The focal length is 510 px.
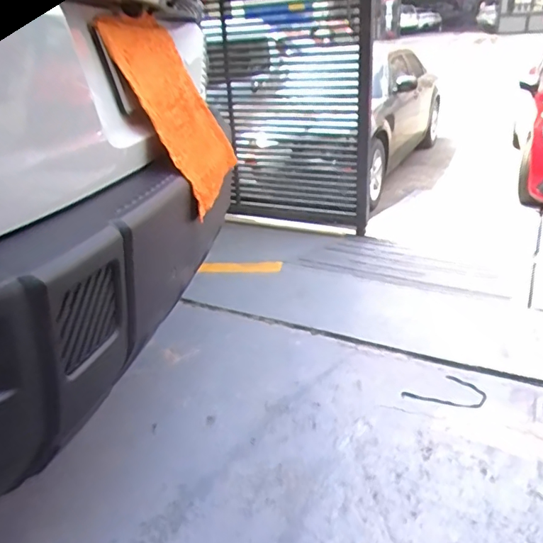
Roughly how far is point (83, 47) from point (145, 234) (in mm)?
255

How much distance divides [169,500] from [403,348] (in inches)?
47.91

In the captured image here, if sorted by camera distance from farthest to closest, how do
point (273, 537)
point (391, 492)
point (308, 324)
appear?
point (308, 324) > point (391, 492) > point (273, 537)

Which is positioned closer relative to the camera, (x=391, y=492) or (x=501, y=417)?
(x=391, y=492)

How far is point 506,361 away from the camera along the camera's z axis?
2011mm

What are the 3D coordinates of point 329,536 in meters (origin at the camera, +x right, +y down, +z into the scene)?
(0.129, 0.593, 1.136)

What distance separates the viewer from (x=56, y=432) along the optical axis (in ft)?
1.91

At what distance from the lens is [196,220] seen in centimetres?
92.7

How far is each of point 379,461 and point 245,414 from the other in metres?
0.44

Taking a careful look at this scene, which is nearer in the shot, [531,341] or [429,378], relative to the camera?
[429,378]

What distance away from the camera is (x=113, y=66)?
74.6 cm

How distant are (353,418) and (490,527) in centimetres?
49.8

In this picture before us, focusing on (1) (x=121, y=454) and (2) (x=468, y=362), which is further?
(2) (x=468, y=362)

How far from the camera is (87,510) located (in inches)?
47.20

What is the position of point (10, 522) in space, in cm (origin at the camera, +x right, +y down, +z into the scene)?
(-59.5, 57.2, 115.9)

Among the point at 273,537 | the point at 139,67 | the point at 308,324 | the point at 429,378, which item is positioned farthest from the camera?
the point at 308,324

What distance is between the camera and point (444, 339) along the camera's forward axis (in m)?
2.19

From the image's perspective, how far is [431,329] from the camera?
228.7cm

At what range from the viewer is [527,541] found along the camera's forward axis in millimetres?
1133

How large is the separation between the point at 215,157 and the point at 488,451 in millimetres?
1103

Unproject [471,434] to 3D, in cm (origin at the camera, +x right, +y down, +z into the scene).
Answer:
(59.1, 48.4, 150.4)

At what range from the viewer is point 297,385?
5.773 feet

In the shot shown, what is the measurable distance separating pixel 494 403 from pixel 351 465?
0.61 m
